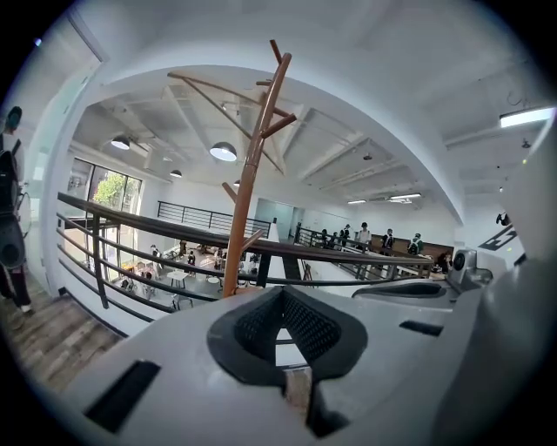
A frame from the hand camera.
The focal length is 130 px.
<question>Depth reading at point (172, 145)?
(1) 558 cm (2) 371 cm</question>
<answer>2</answer>
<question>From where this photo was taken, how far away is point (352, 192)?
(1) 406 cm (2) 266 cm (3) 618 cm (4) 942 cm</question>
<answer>3</answer>
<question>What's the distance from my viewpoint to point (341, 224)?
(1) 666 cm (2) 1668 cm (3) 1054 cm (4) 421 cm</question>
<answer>1</answer>
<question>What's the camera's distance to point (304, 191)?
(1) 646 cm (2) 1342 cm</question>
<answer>1</answer>
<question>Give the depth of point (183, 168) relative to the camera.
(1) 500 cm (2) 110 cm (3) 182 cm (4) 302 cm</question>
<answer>1</answer>
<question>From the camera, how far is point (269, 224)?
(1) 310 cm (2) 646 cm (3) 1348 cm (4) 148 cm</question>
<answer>2</answer>
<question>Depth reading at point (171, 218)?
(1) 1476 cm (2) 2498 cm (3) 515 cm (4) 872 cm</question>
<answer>3</answer>
